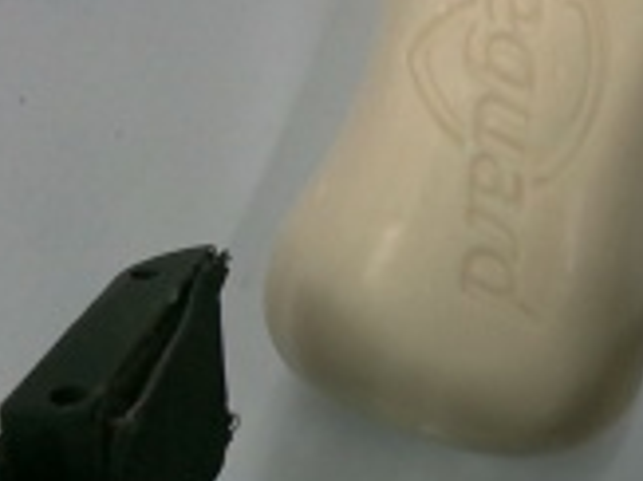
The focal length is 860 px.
How much farther from the camera is the spot at pixel [230, 262] than the soap bar at pixel [526, 100]? about 4.1 cm
How far is the spot at pixel [506, 274] from me, looking through this camera? about 9.8 cm
What distance is the spot at pixel [597, 329] from the camera at? about 9.9 cm
